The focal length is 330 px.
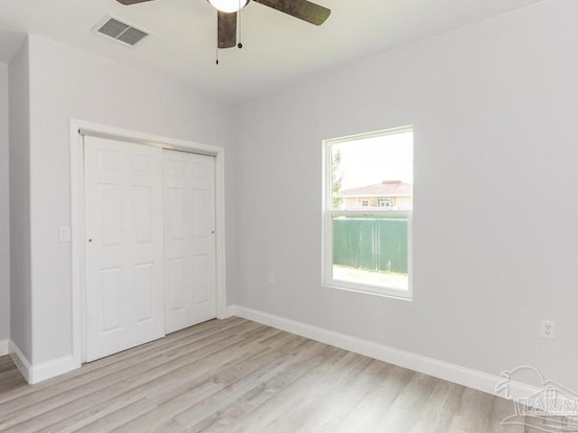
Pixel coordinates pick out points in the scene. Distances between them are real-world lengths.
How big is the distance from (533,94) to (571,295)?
1351 millimetres

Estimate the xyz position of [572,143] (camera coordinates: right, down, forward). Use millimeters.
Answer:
(1812, -467, 2175)

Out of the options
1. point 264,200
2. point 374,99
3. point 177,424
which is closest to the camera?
point 177,424

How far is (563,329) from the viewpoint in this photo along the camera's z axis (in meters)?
2.21

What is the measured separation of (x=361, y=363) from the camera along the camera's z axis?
2916 mm

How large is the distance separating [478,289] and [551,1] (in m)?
2.00

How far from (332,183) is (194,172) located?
5.24 ft

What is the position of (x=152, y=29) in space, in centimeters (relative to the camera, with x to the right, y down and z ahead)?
(-104, -142, 246)

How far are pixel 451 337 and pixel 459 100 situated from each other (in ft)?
6.03

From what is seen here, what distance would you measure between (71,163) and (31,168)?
0.92 ft

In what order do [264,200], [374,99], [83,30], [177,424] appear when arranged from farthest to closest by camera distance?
[264,200] > [374,99] > [83,30] > [177,424]

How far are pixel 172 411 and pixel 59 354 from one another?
121 centimetres

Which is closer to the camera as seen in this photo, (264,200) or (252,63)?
(252,63)

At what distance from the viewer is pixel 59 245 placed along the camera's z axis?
104 inches

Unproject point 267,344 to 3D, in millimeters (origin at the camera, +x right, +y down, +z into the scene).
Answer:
(-219, 1285, 3304)

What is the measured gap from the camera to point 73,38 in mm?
2552

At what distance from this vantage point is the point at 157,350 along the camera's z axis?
3.11 m

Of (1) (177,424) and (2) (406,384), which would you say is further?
(2) (406,384)

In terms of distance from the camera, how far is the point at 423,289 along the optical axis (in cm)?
277

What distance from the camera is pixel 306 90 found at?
348 cm

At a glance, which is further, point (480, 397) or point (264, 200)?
point (264, 200)

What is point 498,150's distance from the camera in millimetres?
2422

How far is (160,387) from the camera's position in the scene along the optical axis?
2.46 metres
